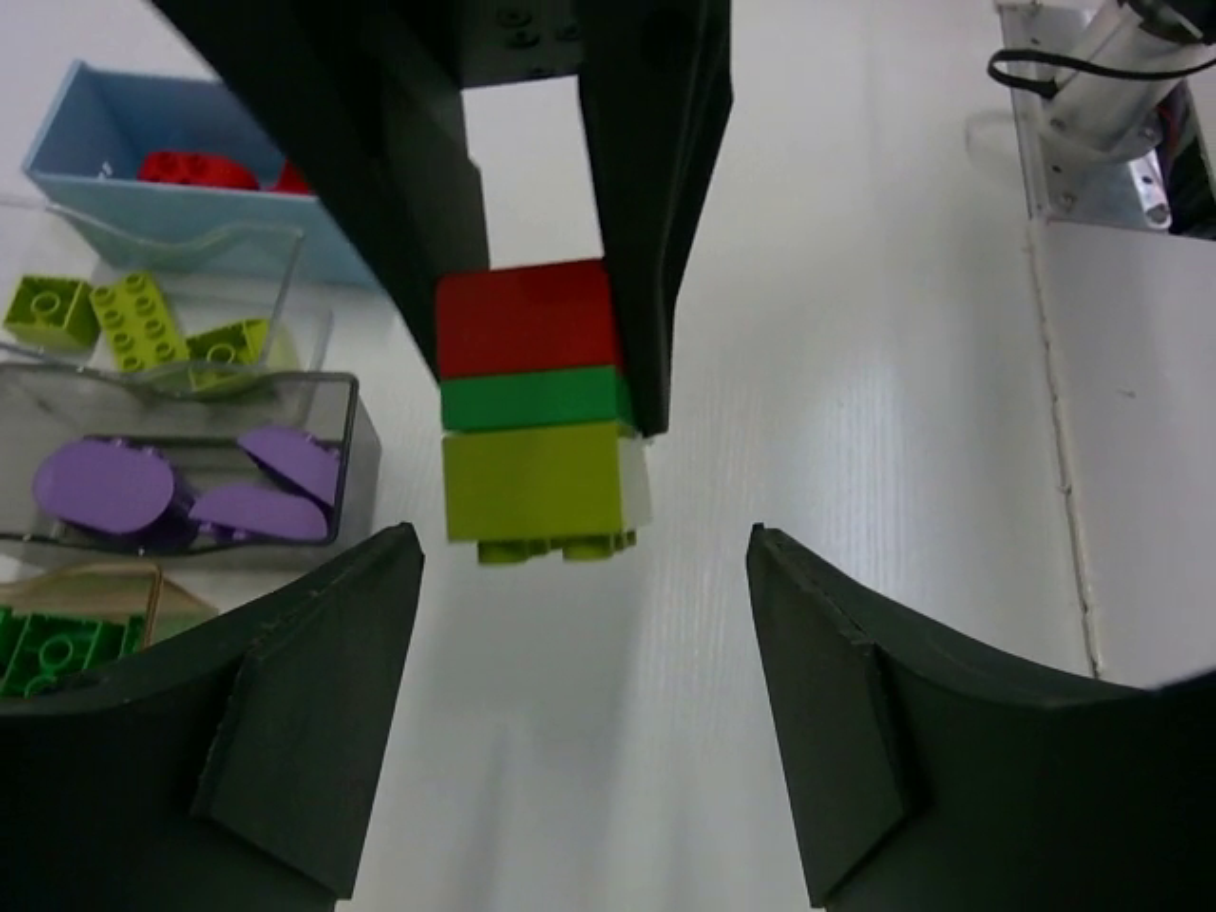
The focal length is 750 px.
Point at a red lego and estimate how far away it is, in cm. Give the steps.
Location: (534, 318)
Endpoints: (438, 325), (612, 313)
Span in the image = sqrt((612 - 438)^2 + (325 - 313)^2) = 174 px
True span ≈ 3.2 cm
Distance from the camera = focal length * true span / span in the image = 750 * 3.2 / 174 = 13.8 cm
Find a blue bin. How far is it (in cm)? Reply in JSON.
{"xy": [111, 118], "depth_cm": 40.1}
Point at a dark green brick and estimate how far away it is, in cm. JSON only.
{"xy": [584, 394], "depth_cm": 13.0}
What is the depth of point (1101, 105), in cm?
46.4
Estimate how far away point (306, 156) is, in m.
0.118
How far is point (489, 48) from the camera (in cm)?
15.1
